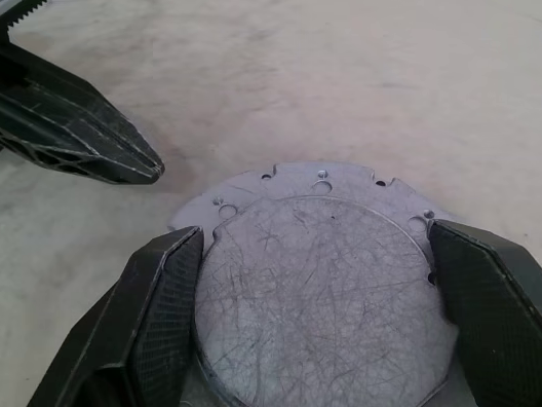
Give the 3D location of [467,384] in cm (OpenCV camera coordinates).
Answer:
(4.0, 3.7, 8.0)

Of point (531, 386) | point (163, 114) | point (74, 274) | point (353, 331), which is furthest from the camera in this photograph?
point (163, 114)

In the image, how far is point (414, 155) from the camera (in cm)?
16.8

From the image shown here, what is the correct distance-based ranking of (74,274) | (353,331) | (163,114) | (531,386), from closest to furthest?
(531,386) → (353,331) → (74,274) → (163,114)

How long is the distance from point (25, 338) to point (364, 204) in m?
0.111

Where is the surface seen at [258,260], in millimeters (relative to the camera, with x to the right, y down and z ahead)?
(-3, 14, 98)

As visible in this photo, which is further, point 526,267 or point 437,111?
point 437,111

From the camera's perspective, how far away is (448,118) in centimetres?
18.0

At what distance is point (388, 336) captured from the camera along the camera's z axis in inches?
3.30

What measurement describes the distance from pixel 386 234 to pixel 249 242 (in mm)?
34

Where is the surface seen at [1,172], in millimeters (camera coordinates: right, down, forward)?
(-114, -13, 172)

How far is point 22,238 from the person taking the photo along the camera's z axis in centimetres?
15.1

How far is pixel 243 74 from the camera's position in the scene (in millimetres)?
212

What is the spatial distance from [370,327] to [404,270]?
1.7 centimetres

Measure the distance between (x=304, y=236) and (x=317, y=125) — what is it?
0.096 meters

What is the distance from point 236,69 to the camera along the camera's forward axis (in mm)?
215

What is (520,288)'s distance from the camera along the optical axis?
65 millimetres

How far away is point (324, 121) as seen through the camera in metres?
0.187

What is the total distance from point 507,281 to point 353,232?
3.9 centimetres

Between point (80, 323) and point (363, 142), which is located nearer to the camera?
point (80, 323)

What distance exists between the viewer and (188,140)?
0.607 ft

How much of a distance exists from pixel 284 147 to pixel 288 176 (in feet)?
0.206

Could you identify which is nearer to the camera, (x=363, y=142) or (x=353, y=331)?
(x=353, y=331)
